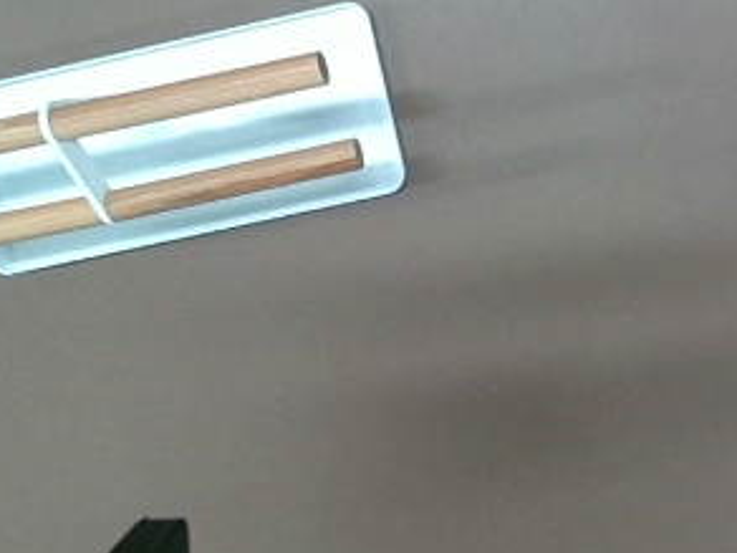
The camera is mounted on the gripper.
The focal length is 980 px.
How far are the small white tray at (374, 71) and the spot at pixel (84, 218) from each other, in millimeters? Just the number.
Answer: 163
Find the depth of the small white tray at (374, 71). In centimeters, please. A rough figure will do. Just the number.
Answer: 53
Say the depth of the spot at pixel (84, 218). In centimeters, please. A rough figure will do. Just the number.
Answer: 49
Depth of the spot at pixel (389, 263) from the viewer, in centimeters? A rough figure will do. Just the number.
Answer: 56
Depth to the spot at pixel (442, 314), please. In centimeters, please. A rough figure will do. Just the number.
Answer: 56
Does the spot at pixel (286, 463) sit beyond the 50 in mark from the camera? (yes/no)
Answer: No.
